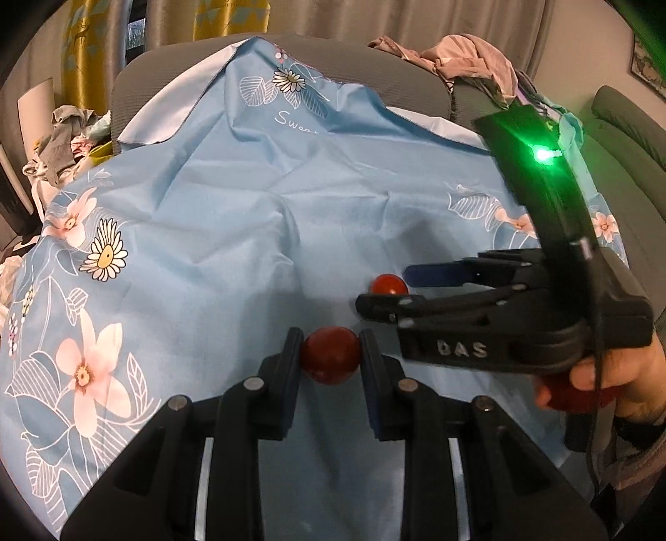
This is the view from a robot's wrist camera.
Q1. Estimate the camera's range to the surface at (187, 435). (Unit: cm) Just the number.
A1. 5.5

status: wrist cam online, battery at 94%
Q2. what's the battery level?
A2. The battery is at 94%.

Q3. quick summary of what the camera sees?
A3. A gripper holds a round red object in front of a blue floral cloth over a sofa, while a hand on the right holds a second black gripper with a green light near another small red object.

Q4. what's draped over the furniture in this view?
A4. a light blue floral cloth

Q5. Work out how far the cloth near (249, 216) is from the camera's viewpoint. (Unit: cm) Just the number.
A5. 18.7

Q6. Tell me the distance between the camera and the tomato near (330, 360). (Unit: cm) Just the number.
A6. 10.3

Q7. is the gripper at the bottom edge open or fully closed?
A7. partly open, holding something

